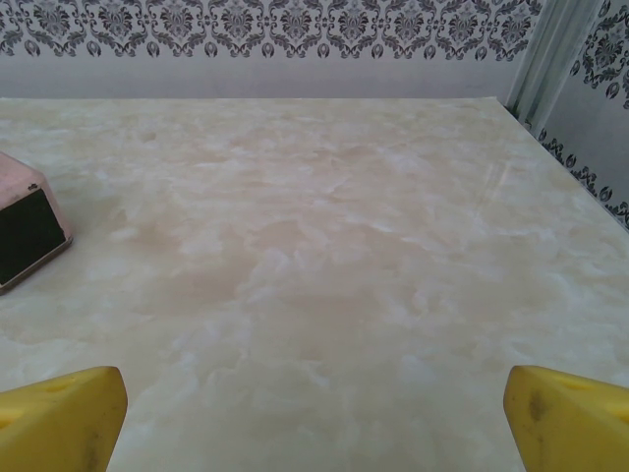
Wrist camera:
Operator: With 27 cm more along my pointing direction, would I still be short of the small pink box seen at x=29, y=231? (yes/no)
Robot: no
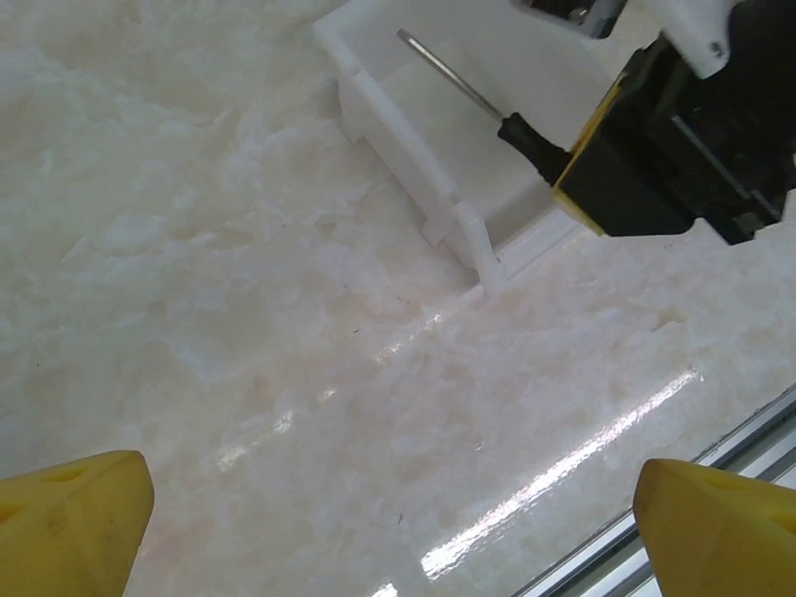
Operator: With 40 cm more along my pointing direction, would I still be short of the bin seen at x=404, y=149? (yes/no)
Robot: no
